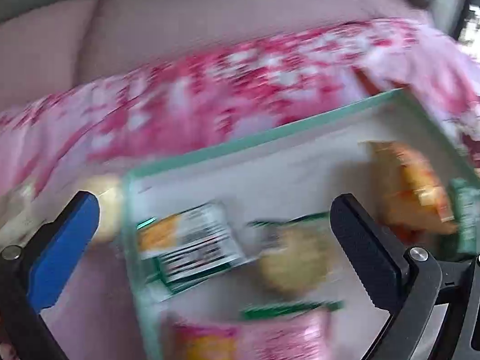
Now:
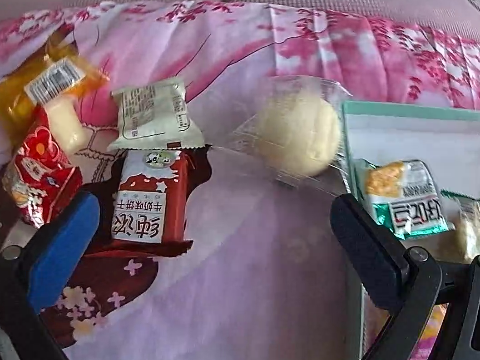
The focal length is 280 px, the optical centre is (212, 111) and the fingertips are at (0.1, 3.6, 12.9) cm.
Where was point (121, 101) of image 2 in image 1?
out of view
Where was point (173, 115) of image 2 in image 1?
[20, 213]
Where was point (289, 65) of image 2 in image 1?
[106, 141]
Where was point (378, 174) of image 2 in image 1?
[147, 232]
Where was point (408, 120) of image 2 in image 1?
[203, 164]
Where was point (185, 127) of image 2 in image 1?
[28, 221]
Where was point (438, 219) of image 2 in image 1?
[222, 258]
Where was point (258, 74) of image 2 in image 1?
[82, 158]
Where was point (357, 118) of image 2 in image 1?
[148, 180]
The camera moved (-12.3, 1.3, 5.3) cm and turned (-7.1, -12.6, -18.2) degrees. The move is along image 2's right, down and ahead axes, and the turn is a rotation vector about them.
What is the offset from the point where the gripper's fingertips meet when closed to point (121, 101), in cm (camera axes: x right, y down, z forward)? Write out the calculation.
Same point in image 1: out of view, so can't triangulate
Depth ≈ 21.6 cm
Right of the camera ≈ -7.3 cm
Down from the camera ≈ -0.9 cm
From the fingertips = (right, down, depth) - fingertips = (-7.3, -0.9, 21.6) - (0.1, 3.6, 12.9) = (-7.4, -4.5, 8.7) cm
Would the fingertips close on that exact spot? no
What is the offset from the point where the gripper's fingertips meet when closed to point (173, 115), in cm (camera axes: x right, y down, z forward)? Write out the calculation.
Same point in image 1: (20, 213)
Lens distortion: too large to triangulate
Depth ≈ 19.5 cm
Right of the camera = (x - centre x) * depth / focal length = (173 - 212) * 19.5 / 280 = -2.7 cm
Down from the camera = (y - centre y) * depth / focal length = (115 - 111) * 19.5 / 280 = 0.3 cm
From the fingertips = (right, down, depth) - fingertips = (-2.7, 0.3, 19.5) - (0.1, 3.6, 12.9) = (-2.8, -3.3, 6.6) cm
Would the fingertips close on that exact spot? no
